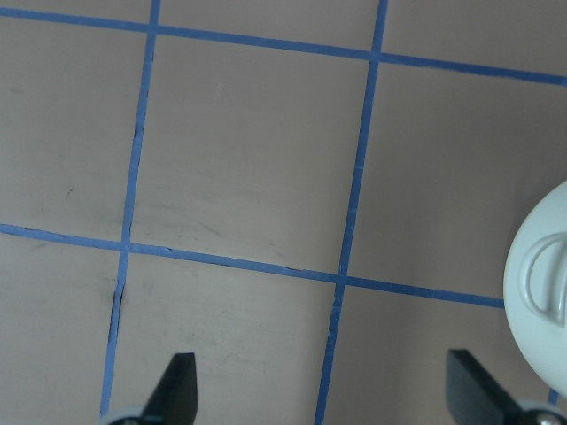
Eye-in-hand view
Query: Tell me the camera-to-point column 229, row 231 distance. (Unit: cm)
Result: 44.4 centimetres
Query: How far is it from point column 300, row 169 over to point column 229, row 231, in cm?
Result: 10.2 centimetres
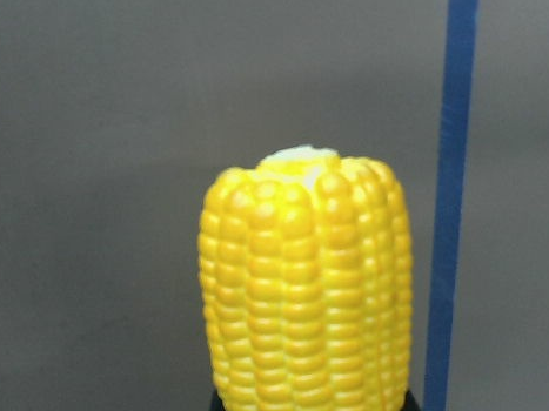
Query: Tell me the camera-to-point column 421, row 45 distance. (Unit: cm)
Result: 16.6 centimetres
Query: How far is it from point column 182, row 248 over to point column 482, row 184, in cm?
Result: 10.2 centimetres
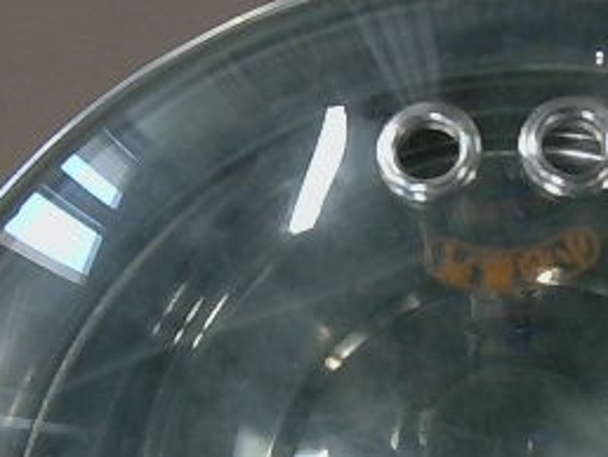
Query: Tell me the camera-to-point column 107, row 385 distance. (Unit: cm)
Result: 22.2 centimetres
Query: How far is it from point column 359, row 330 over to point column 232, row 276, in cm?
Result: 3.3 centimetres
